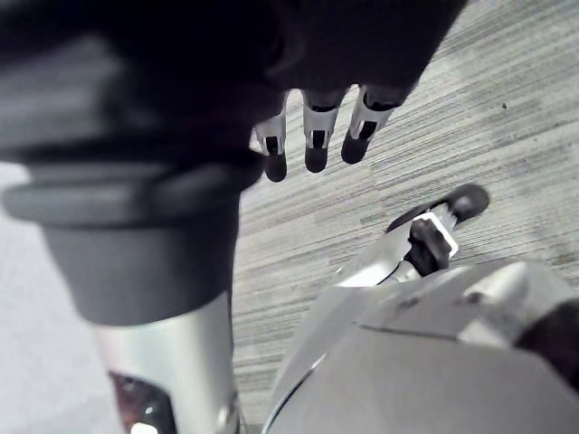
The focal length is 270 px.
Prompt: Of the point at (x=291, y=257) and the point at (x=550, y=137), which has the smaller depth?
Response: the point at (x=550, y=137)

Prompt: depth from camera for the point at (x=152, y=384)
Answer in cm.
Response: about 8.3 centimetres

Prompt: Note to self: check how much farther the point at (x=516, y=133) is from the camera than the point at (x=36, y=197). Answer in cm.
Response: about 44.0 centimetres

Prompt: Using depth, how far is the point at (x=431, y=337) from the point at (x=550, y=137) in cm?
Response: about 62.6 centimetres

